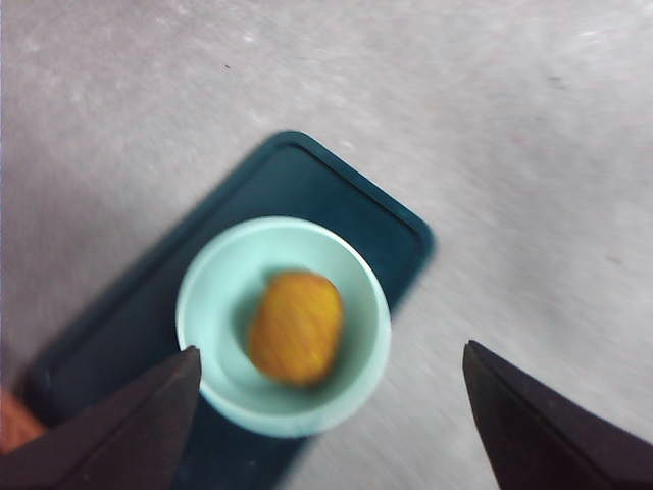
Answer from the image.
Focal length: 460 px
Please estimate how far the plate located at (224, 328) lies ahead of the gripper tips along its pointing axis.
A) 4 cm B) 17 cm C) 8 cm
B) 17 cm
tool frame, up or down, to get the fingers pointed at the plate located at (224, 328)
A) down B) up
A) down
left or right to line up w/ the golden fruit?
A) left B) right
A) left
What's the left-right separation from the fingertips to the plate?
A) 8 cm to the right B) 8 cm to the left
B) 8 cm to the left
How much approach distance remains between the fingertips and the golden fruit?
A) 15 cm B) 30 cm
A) 15 cm
